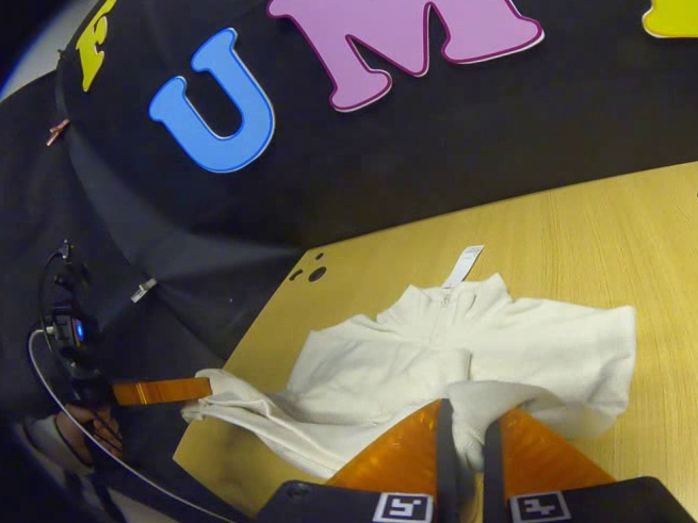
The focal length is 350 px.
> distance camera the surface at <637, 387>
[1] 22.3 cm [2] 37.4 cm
[1]
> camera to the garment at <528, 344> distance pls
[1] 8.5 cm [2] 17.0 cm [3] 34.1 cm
[3]
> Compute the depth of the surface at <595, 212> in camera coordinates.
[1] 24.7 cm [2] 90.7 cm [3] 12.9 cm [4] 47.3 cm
[4]
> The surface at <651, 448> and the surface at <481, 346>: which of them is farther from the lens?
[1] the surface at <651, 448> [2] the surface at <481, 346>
[2]
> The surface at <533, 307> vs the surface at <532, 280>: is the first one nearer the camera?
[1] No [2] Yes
[2]
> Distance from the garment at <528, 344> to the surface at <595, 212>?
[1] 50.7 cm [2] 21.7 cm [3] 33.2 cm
[3]
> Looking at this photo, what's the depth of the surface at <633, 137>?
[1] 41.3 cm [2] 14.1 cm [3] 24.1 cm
[1]
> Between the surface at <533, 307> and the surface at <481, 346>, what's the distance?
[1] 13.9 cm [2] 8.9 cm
[2]
